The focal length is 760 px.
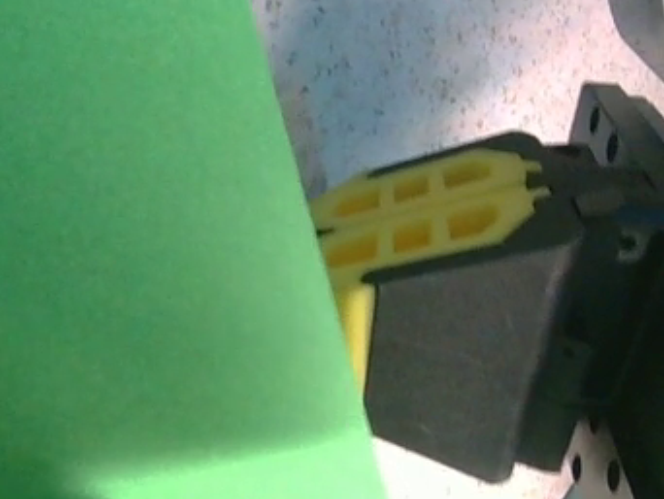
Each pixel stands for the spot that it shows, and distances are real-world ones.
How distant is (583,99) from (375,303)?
0.285 feet

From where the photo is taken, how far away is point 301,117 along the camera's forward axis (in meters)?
0.176

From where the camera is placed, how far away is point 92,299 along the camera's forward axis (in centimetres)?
8.2

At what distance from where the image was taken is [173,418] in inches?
3.51

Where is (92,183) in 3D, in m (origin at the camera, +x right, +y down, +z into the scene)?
(-0.025, -0.007, 0.078)

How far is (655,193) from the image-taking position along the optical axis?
5.47 inches

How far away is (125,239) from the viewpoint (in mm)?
81

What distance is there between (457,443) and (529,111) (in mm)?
164

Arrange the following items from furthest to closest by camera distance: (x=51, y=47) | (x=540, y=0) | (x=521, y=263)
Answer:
(x=540, y=0), (x=521, y=263), (x=51, y=47)

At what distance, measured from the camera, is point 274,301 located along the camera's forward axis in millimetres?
88

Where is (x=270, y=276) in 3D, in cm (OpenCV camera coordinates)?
(-0.7, 0.3, 8.7)

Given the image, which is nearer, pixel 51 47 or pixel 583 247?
pixel 51 47

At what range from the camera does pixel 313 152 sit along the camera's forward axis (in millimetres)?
182

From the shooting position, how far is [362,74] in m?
0.192

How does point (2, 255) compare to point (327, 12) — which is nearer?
point (2, 255)

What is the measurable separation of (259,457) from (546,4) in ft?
0.754

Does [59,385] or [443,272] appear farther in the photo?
[443,272]

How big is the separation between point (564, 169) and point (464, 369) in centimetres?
4.4

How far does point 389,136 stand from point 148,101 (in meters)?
0.135

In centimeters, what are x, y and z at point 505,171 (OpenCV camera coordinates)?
(3.5, -1.5, 15.4)

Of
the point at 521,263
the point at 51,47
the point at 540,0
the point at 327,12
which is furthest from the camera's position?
the point at 540,0

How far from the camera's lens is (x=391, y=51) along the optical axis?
201 mm

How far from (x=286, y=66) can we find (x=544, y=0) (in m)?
0.142
